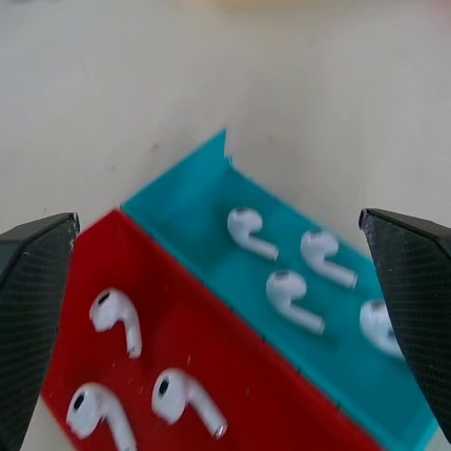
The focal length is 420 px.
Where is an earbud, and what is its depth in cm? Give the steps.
Position in the image: (178, 390)
Edges: (155, 383), (224, 432)
Span in the image = √((224 - 155)² + (432 - 383)²) = 85 px
Real span ≈ 3.1 cm
Depth = focal length × real span / span in the image = 420 × 3.1 / 85 = 15.3 cm
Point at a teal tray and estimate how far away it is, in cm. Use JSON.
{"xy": [184, 208], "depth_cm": 22.3}
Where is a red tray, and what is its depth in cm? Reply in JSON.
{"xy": [203, 337], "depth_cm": 17.9}
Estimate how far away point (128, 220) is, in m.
0.188
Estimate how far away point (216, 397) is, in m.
0.163
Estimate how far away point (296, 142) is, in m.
0.257
